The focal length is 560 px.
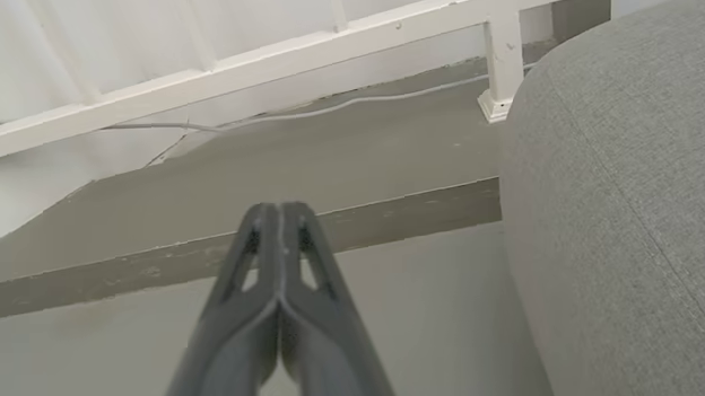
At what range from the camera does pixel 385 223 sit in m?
0.751

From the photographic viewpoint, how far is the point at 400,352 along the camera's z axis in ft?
2.088

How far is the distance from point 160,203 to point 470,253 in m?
0.473

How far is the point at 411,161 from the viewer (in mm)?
775

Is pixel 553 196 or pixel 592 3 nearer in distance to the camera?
pixel 553 196

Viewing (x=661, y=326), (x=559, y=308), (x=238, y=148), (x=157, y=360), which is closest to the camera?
(x=661, y=326)

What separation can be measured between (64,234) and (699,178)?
2.810 feet

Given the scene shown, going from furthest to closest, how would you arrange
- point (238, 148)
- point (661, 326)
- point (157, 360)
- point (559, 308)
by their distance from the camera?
point (238, 148)
point (157, 360)
point (559, 308)
point (661, 326)

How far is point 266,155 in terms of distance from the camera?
885mm

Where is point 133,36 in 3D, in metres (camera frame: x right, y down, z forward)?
(-0.397, -0.297, 0.949)

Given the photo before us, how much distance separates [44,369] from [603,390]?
71.2 centimetres

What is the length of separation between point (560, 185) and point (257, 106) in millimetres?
751

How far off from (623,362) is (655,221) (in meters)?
0.070

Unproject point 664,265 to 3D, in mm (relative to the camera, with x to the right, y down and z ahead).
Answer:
(139, 30, 273)

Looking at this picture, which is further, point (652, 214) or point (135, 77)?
point (135, 77)

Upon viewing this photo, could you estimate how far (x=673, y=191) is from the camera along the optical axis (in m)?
0.292

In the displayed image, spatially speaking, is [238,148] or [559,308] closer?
[559,308]

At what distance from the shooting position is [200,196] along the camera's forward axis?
2.761ft

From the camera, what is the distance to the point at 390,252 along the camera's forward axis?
2.484 ft

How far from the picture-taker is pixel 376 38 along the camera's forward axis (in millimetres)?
730

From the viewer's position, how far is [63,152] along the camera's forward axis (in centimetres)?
93.1

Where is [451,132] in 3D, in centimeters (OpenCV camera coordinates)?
(13.7, -9.4, 81.0)

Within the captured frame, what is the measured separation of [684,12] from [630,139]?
0.417 feet
